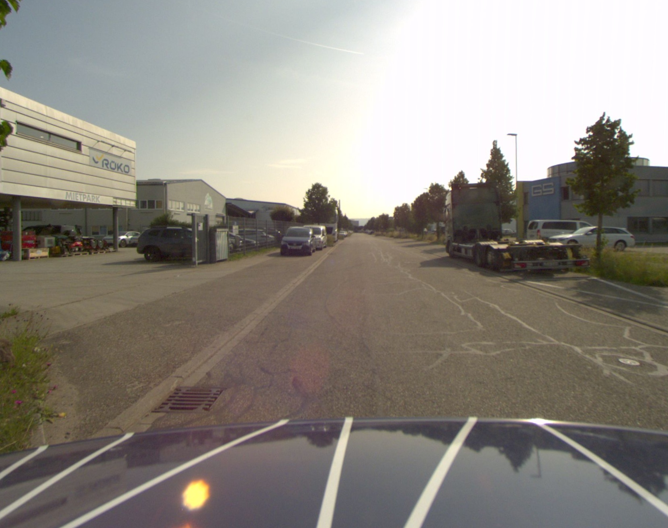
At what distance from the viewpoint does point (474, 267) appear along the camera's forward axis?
49.8 feet

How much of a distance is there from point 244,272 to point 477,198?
39.3ft

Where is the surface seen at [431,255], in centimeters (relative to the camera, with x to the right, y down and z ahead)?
(605, -60, 2247)

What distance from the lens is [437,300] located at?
849 cm

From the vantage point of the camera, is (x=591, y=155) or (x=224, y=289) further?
(x=591, y=155)

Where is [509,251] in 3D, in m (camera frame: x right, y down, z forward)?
(5.67, -0.41, 11.54)

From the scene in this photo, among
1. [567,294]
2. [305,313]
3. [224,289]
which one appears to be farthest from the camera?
[224,289]

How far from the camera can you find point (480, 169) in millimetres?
20677

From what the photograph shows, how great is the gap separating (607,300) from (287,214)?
35.5 metres

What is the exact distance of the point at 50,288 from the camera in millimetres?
10881

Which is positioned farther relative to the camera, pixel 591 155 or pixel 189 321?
pixel 591 155

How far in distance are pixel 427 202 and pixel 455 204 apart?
62.5 ft

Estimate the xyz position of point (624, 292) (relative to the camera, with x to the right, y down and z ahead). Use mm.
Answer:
(7300, 707, 8959)

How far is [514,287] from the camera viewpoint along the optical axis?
10.6 metres

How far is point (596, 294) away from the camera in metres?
8.86

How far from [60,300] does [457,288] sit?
32.7 ft

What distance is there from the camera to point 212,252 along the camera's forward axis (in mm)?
15911

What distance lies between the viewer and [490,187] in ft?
60.5

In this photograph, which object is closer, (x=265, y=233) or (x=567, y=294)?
(x=567, y=294)

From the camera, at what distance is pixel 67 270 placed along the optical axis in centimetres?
1558

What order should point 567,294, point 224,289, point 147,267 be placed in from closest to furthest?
point 567,294 < point 224,289 < point 147,267

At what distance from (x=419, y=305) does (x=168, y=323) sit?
16.4 ft

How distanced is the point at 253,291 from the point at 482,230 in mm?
12834
